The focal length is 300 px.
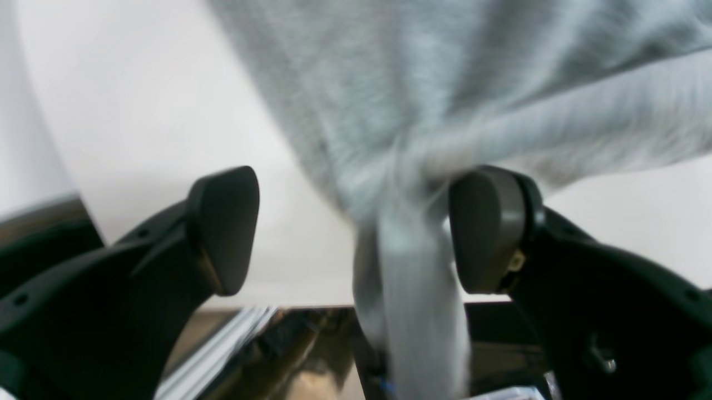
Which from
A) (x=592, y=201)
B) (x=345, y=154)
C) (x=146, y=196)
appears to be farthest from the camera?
(x=146, y=196)

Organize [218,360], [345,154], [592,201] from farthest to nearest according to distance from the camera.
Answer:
[218,360] → [345,154] → [592,201]

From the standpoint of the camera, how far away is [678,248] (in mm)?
136

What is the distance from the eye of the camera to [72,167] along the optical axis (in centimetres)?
27.3

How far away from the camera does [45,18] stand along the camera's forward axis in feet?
0.795

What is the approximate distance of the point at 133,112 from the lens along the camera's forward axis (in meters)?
0.239

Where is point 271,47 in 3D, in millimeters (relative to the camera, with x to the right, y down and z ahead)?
(-55, -96, 185)

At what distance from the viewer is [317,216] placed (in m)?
0.213

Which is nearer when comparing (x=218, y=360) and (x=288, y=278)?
(x=288, y=278)

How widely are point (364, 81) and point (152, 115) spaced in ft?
0.584

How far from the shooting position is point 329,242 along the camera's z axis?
0.707 ft

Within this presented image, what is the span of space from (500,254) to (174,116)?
0.813ft

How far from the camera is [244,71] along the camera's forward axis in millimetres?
198

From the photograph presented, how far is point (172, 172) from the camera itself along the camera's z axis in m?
0.245

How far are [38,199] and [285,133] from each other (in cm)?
40.0

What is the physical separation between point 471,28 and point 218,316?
61.3 centimetres

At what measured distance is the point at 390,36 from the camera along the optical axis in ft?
0.509

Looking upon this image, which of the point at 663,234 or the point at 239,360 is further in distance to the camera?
the point at 239,360

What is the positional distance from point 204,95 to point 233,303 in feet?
0.600

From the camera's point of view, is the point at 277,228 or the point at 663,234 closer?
the point at 663,234

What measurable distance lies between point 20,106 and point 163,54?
0.953ft

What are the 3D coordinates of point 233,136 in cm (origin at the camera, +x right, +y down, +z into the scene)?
(-9.3, -4.8, 21.8)

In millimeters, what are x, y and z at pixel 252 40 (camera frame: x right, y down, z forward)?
(-69, -102, 189)
